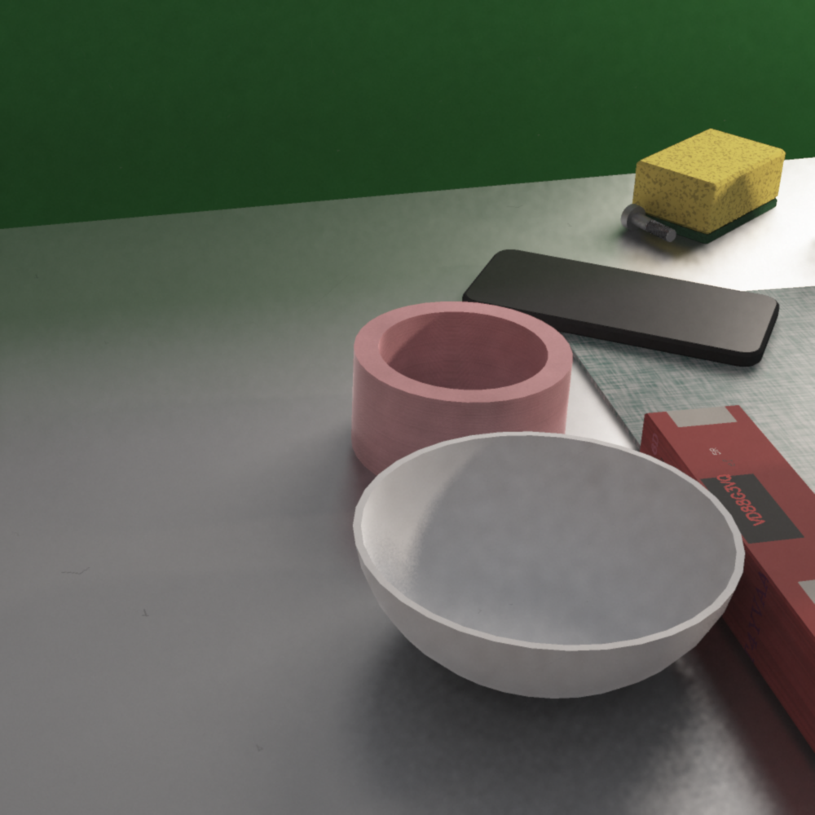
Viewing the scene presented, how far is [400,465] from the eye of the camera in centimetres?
63.7

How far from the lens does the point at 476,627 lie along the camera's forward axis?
0.62 metres

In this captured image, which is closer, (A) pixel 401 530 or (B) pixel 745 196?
(A) pixel 401 530

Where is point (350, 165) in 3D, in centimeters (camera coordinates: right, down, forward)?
(-4.0, -16.8, 113.5)

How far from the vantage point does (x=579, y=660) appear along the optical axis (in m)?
0.54

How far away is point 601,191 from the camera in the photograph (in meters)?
1.03

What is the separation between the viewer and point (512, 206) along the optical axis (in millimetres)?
1004

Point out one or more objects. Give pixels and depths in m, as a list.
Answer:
- bowl (547,560): 0.658 m
- phone (630,306): 0.860 m

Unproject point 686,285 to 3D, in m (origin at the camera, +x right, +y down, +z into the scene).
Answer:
(0.152, -0.066, 0.886)

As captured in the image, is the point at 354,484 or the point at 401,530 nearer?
the point at 401,530

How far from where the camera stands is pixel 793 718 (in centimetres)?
58.3

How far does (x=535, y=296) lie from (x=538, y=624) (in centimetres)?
28.0

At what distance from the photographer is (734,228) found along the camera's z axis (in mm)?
984

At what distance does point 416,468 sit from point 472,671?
10.8 centimetres

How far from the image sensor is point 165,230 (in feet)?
3.12

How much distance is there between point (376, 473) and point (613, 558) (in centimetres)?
12.3

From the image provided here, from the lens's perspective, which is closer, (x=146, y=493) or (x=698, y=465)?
(x=698, y=465)

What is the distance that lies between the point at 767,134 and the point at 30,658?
81.2cm
